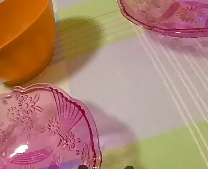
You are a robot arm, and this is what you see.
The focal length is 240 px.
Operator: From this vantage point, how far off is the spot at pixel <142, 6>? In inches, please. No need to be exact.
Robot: 12 inches
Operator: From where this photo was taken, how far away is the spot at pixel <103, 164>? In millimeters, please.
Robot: 201 millimeters
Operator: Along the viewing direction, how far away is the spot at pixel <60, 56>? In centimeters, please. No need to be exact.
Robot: 32 centimeters
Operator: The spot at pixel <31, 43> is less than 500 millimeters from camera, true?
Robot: yes
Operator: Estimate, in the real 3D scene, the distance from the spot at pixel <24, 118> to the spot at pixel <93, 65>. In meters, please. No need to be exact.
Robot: 0.10 meters
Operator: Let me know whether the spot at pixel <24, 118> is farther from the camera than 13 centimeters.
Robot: yes
